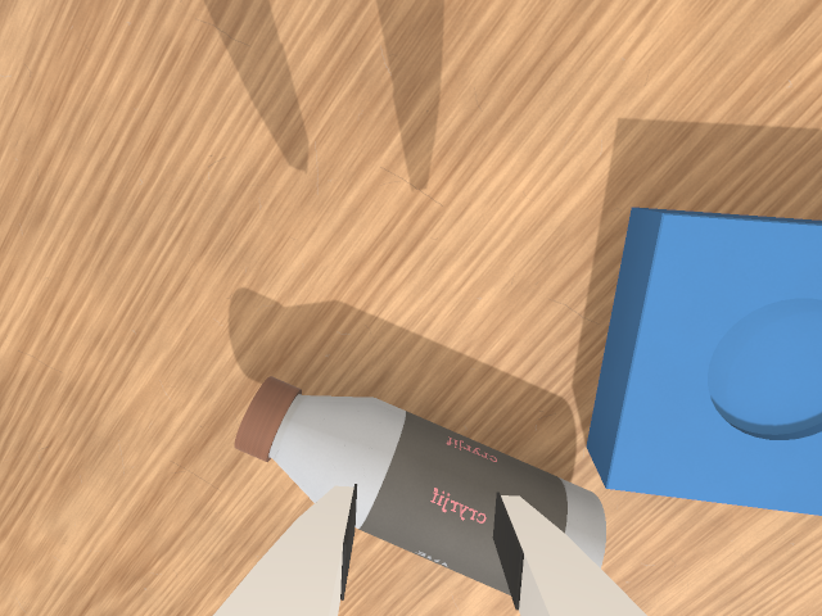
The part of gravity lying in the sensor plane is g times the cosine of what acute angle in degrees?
74

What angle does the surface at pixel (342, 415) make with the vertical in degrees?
20

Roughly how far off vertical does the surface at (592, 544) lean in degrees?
45

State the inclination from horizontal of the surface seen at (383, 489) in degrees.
18

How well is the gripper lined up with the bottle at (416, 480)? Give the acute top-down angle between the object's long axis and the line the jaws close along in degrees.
19

